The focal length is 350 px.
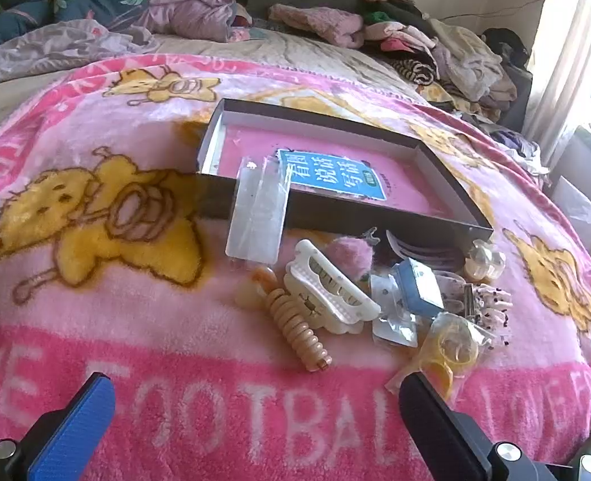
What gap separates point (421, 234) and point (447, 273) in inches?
1.76

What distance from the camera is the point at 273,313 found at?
0.745 feet

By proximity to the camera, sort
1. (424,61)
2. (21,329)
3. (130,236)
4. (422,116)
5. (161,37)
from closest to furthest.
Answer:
(21,329)
(130,236)
(422,116)
(161,37)
(424,61)

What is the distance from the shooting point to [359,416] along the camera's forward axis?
0.648 ft

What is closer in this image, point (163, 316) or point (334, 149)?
point (163, 316)

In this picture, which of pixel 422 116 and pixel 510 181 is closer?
pixel 510 181

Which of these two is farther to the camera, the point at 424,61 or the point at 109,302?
the point at 424,61

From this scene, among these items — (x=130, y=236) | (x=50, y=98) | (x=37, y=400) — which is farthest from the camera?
(x=50, y=98)

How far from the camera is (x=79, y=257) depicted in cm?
22.1

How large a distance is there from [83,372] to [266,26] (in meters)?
1.918

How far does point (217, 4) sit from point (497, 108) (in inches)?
60.01

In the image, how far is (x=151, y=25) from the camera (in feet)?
3.543

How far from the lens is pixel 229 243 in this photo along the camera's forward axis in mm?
255

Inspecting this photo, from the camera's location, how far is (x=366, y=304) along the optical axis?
0.234 meters

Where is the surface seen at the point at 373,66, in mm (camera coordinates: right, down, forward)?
(326, -705, 1266)

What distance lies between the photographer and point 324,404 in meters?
0.198

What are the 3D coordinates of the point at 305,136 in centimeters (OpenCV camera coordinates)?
(1.6, -14.7, 47.7)

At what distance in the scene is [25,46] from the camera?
67.1 centimetres

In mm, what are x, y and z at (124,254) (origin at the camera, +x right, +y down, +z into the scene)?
(-126, 8, 236)

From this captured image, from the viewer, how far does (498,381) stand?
23.9cm

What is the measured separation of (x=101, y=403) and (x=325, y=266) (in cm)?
17.9

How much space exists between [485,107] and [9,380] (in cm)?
212.3

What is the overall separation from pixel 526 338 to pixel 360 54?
1683 millimetres
